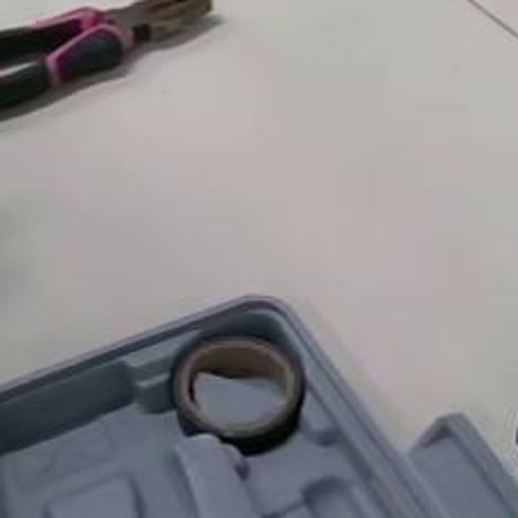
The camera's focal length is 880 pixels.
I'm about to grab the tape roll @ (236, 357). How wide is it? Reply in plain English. Around 0.041 m across.
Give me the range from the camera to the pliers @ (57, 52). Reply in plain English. Roughly 0.426 m.
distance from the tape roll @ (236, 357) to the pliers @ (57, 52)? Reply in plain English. Close to 0.209 m.
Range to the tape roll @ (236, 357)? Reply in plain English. Looks like 0.299 m.
